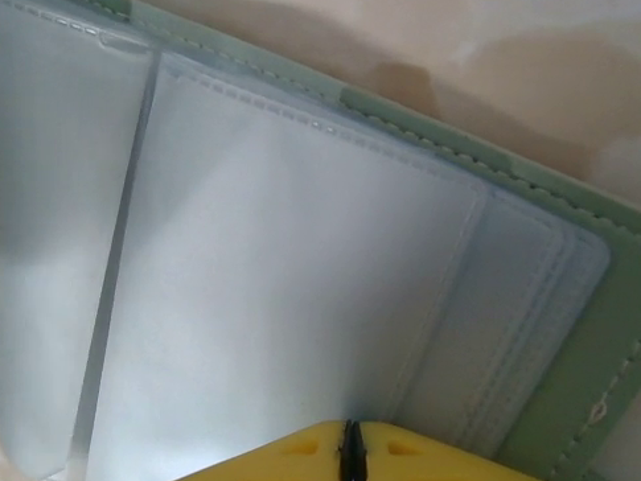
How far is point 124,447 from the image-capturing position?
0.117m

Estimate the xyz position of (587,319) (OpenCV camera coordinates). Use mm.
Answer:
(38, 11, 71)

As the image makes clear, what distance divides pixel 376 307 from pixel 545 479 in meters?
0.038

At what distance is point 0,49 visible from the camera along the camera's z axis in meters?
0.103

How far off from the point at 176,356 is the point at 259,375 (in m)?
0.019

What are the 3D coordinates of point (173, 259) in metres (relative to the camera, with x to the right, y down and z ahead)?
(-0.027, 0.004, 0.097)

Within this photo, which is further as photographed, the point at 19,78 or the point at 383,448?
the point at 19,78

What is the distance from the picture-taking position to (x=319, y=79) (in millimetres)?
82

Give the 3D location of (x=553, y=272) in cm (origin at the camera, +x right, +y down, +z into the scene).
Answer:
(3.3, 0.5, 7.1)

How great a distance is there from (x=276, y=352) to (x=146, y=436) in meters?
0.042

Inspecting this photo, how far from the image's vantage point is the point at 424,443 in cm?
7.8

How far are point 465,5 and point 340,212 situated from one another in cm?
3.5

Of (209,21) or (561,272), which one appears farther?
(209,21)

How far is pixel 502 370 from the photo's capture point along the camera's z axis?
7.7cm

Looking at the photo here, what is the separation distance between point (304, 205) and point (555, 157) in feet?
0.127

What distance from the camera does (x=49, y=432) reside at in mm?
128

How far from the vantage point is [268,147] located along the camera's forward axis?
0.085 meters

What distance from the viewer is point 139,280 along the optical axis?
0.336 feet

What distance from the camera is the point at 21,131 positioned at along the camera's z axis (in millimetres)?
106
